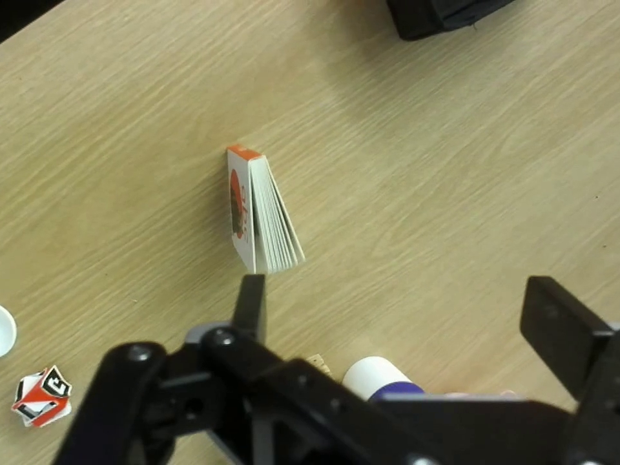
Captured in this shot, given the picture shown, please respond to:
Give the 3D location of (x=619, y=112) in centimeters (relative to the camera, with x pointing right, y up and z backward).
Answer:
(35.8, 14.0, -55.2)

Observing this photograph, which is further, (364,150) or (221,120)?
(364,150)

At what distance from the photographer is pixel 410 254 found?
52.0cm

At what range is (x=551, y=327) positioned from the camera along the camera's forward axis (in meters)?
0.142

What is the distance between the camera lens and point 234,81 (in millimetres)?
415

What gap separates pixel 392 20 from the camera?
443 millimetres

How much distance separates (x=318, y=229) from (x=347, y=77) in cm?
14.8

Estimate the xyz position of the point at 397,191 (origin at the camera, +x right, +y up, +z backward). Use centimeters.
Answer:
(9.1, 4.3, -49.3)

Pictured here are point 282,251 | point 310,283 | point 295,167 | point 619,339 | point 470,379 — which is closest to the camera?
point 619,339

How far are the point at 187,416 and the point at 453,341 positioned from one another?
0.509m

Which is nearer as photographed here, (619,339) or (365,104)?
(619,339)

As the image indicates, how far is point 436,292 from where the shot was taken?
1.790ft

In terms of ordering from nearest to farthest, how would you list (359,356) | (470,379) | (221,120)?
1. (221,120)
2. (359,356)
3. (470,379)

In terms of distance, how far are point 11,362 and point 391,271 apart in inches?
14.77

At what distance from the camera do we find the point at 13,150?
37.8 centimetres

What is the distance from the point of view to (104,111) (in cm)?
39.0

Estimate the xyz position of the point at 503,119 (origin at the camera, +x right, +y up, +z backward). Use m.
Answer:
(0.207, 0.121, -0.508)

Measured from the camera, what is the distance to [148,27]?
1.260 ft

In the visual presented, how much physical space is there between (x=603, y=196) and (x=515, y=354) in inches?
8.81

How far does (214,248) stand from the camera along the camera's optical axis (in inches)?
17.71

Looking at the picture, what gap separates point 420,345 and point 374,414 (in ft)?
1.647

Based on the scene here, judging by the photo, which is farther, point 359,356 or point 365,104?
point 359,356

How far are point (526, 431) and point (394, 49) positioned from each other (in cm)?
42.2
